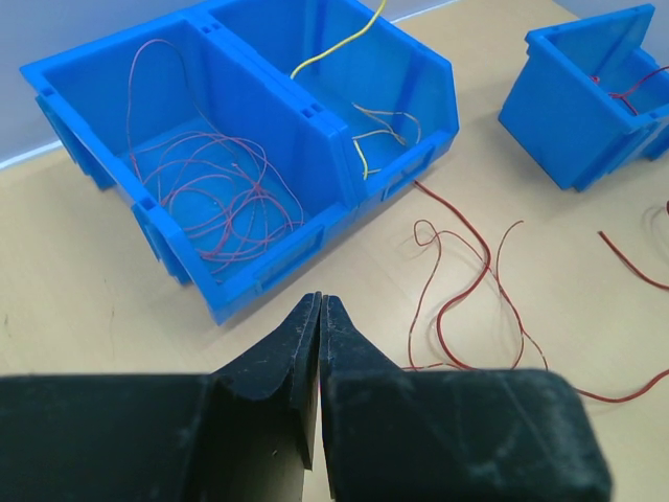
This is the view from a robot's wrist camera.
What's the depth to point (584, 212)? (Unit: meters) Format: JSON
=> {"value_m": 0.460}
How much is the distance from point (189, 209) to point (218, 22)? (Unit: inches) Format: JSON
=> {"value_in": 6.8}
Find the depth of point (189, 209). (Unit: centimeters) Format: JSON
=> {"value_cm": 39.3}
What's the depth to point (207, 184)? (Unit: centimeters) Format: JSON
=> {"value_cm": 41.1}
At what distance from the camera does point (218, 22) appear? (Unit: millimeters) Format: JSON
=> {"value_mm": 369}
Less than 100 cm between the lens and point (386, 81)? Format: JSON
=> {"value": true}
